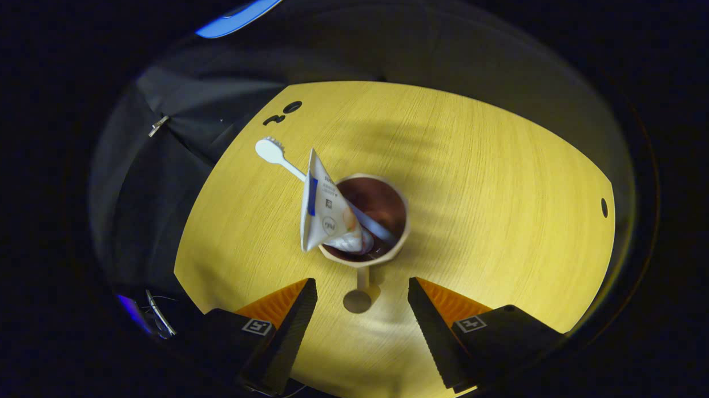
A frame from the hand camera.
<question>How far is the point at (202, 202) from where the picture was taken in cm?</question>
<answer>~34.2 cm</answer>
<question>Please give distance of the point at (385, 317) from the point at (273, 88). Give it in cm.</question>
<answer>~68.8 cm</answer>
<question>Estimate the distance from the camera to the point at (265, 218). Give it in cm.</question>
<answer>~28.6 cm</answer>
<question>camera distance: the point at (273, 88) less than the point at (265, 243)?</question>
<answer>No</answer>
